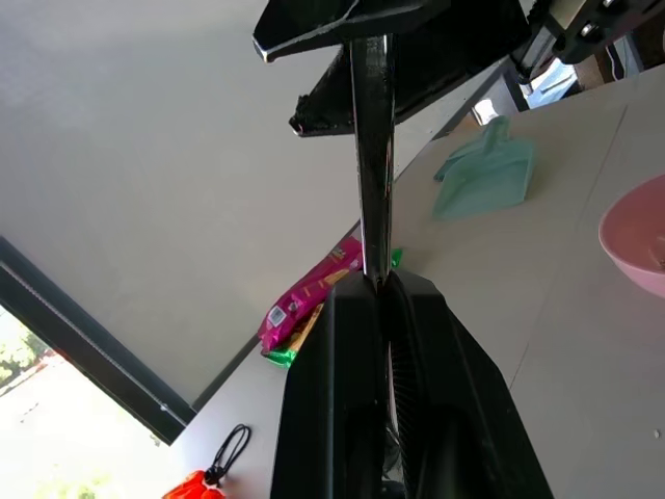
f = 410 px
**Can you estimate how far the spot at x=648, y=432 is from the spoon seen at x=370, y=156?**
around 254 mm

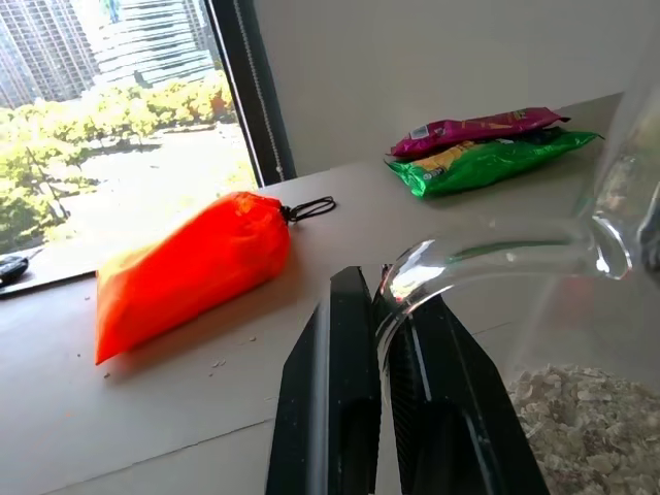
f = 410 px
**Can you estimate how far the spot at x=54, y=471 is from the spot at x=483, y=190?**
around 410 mm

